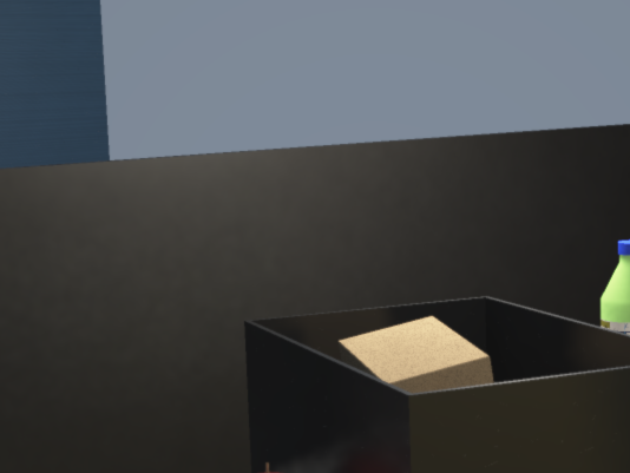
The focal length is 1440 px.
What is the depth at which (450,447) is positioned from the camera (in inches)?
40.78

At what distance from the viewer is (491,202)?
2107 mm

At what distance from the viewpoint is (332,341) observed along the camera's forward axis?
1.403 m

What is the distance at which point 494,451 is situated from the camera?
3.442 ft

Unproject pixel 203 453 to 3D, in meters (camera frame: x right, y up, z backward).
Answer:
(-0.141, -0.274, -1.816)

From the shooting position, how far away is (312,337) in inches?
54.94

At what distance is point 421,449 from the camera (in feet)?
3.372

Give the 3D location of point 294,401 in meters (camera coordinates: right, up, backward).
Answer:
(-0.018, -0.144, -1.255)

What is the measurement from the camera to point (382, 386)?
1064mm

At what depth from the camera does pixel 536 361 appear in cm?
136.7

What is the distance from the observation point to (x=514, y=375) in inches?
55.51

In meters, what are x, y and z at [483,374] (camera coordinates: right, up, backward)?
(0.145, -0.119, -1.240)
